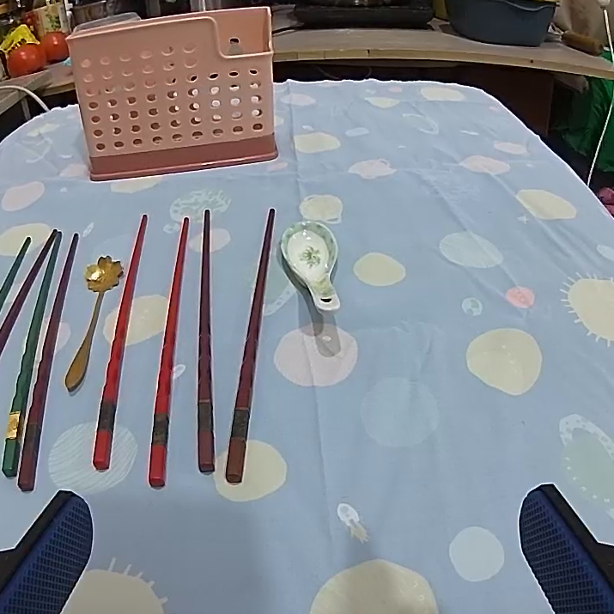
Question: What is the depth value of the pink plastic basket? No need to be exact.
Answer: Estimated at 17 in.

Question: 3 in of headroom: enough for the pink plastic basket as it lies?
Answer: no

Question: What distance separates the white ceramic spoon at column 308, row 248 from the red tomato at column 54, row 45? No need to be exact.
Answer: Estimated: 40 in.

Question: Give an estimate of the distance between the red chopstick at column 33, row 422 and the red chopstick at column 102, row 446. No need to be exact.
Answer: 2 in

